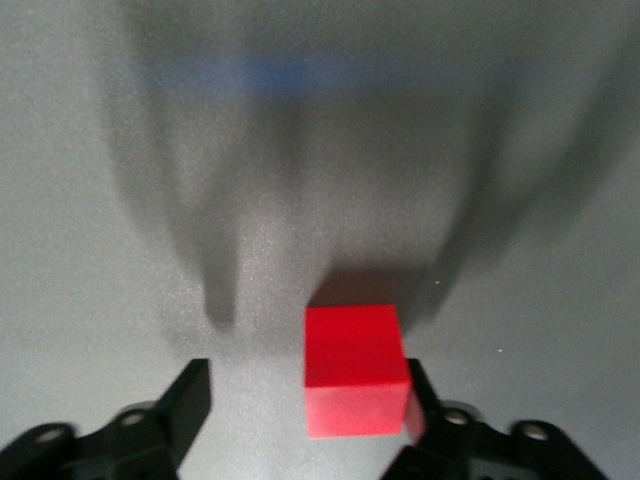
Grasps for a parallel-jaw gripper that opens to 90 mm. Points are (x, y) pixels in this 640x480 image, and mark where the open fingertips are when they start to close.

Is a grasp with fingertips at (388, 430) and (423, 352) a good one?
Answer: No

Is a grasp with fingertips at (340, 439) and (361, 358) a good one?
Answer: No

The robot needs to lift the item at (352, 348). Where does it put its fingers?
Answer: [[276, 345], [412, 345]]

